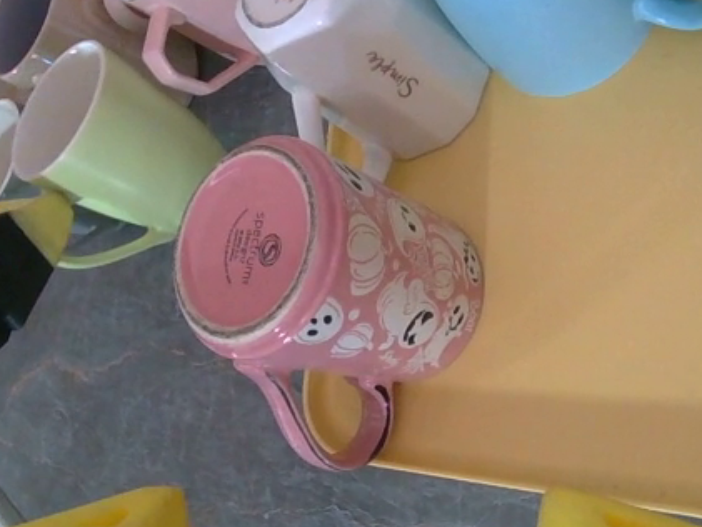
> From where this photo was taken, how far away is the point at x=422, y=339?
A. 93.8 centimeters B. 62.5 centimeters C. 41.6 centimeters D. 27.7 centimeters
D
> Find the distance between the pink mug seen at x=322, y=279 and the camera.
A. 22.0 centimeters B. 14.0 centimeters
A
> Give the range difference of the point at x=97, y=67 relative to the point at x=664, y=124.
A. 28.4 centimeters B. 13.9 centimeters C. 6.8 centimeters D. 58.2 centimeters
C
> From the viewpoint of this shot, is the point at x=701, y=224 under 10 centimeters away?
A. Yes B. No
B
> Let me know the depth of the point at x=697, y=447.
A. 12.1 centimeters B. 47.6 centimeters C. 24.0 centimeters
C
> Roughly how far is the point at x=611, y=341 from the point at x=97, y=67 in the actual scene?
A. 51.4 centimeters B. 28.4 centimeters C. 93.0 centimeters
B
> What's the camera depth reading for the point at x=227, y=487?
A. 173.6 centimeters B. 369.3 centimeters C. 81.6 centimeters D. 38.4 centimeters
D
